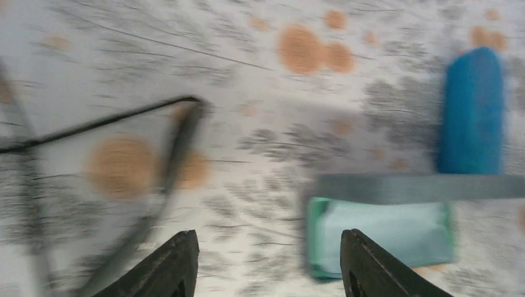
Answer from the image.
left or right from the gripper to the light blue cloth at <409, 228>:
Right
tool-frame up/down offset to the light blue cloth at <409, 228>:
Down 11cm
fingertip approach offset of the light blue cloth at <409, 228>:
13cm
